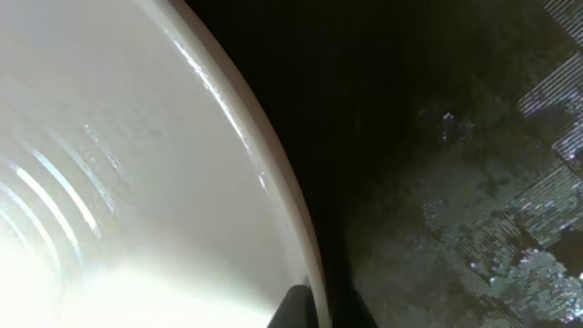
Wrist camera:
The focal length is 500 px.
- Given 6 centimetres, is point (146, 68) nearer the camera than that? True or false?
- false
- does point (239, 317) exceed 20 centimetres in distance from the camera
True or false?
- false
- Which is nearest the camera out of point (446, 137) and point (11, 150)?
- point (446, 137)
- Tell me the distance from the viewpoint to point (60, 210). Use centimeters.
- ~11.1 centimetres
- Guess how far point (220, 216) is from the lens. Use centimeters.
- ~9.8 centimetres
